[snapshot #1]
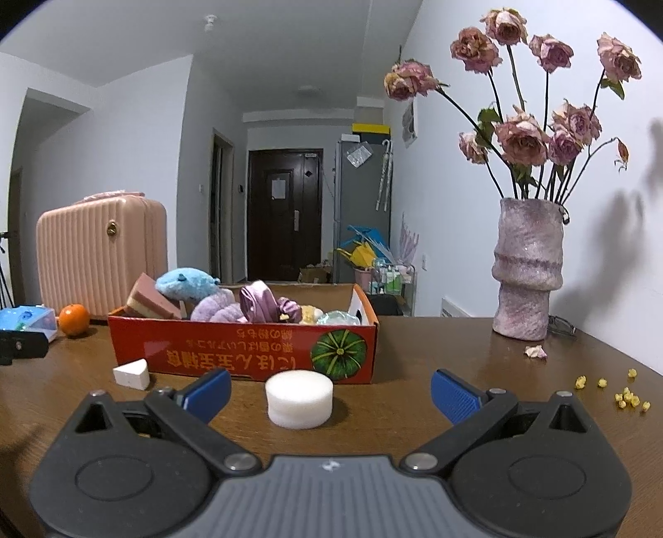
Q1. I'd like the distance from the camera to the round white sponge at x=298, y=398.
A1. About 0.8 feet

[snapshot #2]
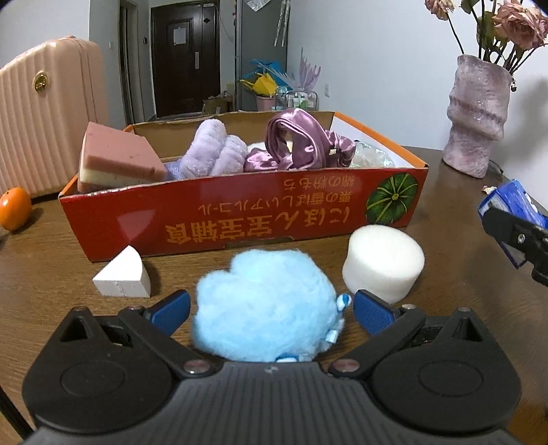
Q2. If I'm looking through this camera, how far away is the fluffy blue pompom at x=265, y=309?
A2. About 0.4 feet

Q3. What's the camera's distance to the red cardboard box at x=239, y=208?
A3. About 0.6 feet

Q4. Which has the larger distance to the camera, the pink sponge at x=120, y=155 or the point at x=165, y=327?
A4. The pink sponge at x=120, y=155

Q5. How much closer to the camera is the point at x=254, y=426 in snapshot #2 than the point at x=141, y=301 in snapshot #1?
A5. 0.9 feet

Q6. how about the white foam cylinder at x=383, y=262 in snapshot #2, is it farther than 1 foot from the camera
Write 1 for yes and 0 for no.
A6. 0

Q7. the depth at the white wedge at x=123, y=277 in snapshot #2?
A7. About 0.5 feet

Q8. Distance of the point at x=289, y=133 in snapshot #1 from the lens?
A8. About 14.3 feet

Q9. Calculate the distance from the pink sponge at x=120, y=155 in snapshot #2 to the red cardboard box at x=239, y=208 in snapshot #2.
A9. About 0.3 feet

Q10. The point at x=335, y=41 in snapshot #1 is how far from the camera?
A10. About 7.0 feet

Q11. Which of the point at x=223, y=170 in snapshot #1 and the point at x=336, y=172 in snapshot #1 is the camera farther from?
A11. The point at x=223, y=170 in snapshot #1

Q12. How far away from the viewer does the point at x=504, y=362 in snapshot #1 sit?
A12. About 1.3 feet

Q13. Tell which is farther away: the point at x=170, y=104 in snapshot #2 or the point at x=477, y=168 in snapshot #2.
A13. The point at x=170, y=104 in snapshot #2

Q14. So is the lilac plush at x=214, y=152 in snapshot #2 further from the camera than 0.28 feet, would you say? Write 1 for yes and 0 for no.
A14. 1

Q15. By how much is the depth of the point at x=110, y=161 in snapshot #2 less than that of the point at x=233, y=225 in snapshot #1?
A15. 13.0 feet

